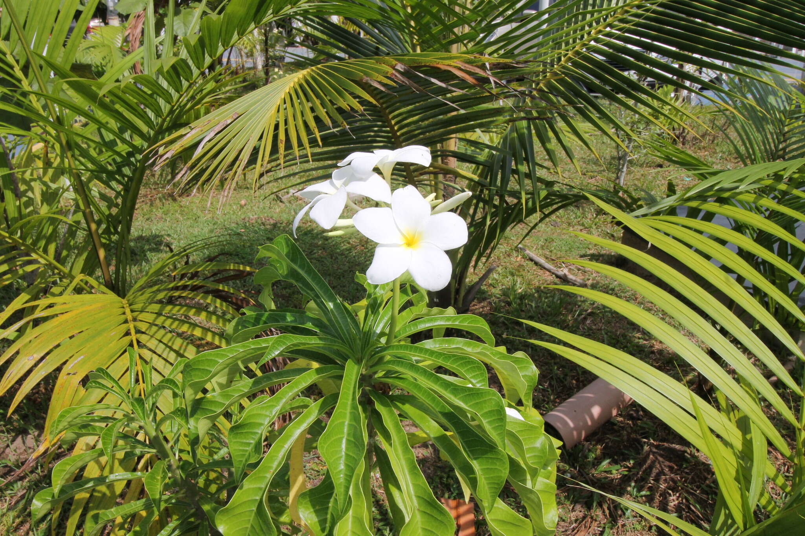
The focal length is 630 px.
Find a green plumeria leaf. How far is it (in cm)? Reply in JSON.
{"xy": [344, 436], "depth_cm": 57.9}
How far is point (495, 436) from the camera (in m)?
0.57
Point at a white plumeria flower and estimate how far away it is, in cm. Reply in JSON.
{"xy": [411, 239], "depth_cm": 56.5}
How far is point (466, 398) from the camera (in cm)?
58.8
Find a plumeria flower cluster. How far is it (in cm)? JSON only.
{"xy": [393, 222], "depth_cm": 56.0}
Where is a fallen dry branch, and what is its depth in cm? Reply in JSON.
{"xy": [554, 268], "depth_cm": 193.7}
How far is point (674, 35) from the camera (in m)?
1.04
